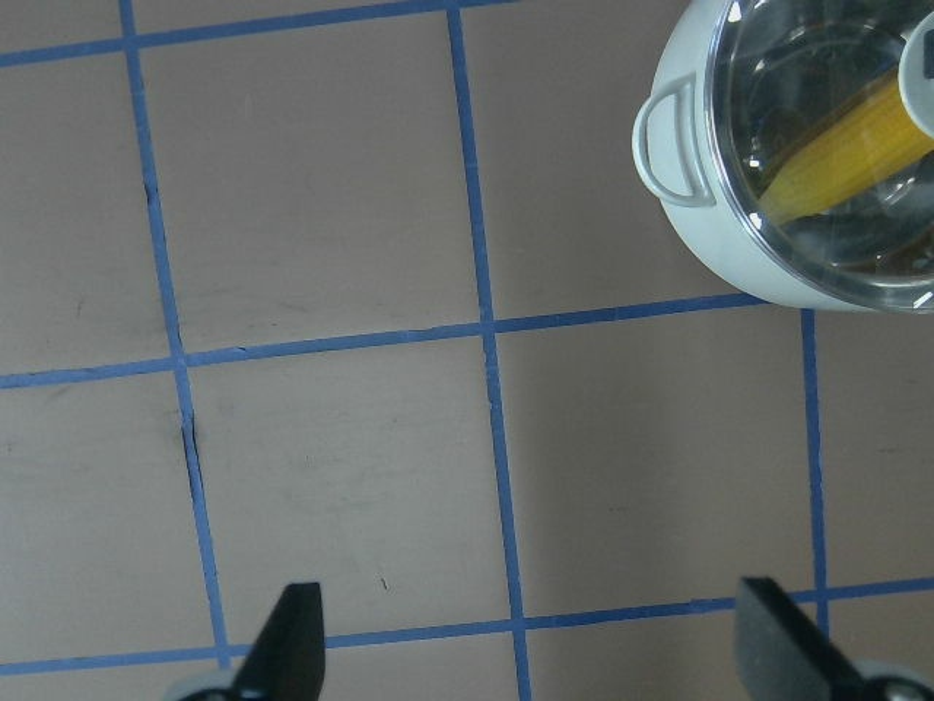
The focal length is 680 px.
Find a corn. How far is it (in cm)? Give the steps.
Position in the image: (873, 142)
Opposite edges: (824, 131), (859, 192)
Size in the image = √((859 − 824)² + (192 − 131)²) = 70 px
Physical size ≈ 4.4 cm
Distance from the camera = focal length × physical size ÷ size in the image = 680 × 4.4 ÷ 70 = 42.7 cm
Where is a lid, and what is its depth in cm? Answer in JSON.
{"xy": [819, 98], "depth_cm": 45.6}
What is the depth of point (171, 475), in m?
0.53
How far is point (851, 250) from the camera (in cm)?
45.4
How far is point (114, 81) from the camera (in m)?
0.50
